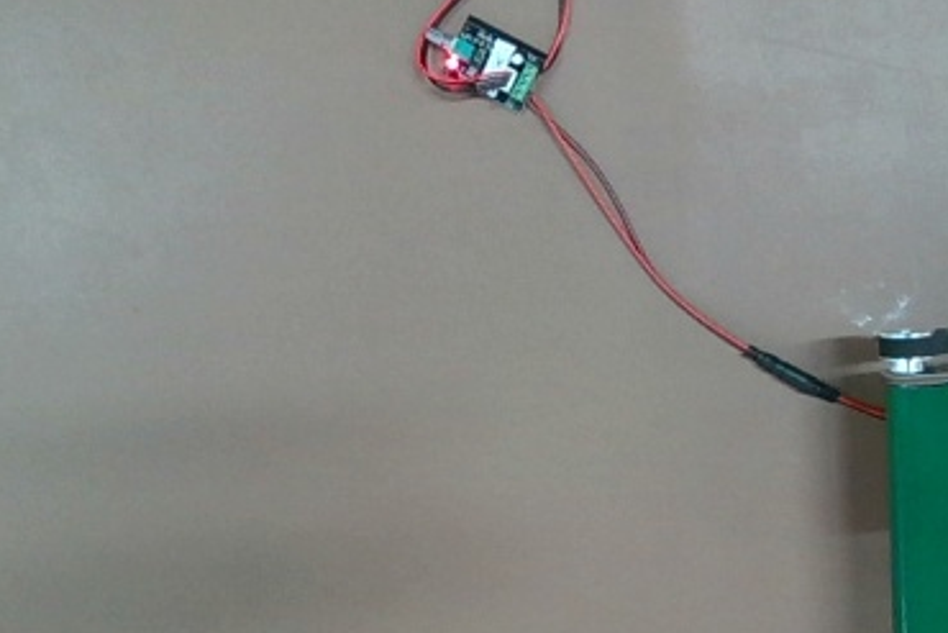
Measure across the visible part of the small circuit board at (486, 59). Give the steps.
Physical size ≈ 5.1 cm
Edge pixels: (452, 42), (533, 84)
Size in the image = √((533 - 452)² + (84 - 42)²) = 91 px
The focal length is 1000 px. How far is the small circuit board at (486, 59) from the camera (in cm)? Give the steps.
Depth = focal length · physical size / size in the image = 1000 · 5.1 / 91 = 56.0 cm
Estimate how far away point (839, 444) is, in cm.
58.5
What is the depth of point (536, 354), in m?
0.58
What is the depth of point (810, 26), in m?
0.55
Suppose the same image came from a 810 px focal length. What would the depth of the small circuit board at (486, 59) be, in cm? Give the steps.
Depth = focal length · physical size / size in the image = 810 · 5.1 / 91 = 45.4 cm
